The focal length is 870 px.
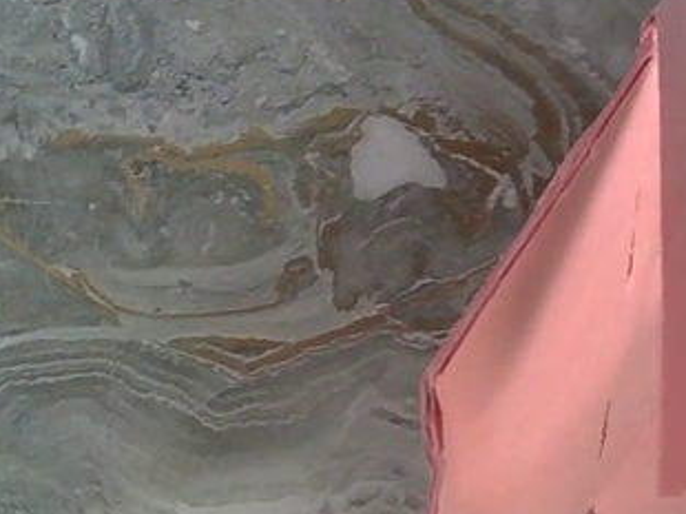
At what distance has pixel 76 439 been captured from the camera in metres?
0.161

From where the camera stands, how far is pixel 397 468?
0.588 ft

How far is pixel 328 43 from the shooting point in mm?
190

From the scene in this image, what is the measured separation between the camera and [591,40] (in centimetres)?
21.2

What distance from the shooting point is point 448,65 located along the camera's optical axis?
0.651 ft

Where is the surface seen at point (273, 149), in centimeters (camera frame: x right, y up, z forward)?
(-1.4, 2.1, 18.3)

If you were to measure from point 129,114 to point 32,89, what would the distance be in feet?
0.057

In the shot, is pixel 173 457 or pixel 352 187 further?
pixel 352 187

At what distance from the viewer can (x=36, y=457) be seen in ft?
0.521

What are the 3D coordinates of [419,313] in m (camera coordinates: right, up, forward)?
(0.017, -0.012, 0.186)

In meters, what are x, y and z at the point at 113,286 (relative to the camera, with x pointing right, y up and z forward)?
(-0.042, -0.006, 0.168)

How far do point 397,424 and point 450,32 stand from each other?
0.088m

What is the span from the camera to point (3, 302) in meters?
0.162

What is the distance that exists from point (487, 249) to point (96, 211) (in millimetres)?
82

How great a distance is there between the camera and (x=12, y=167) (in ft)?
0.546

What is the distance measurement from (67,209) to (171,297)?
0.025m

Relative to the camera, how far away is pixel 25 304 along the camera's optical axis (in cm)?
16.3

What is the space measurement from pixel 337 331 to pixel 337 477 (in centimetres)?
3.0
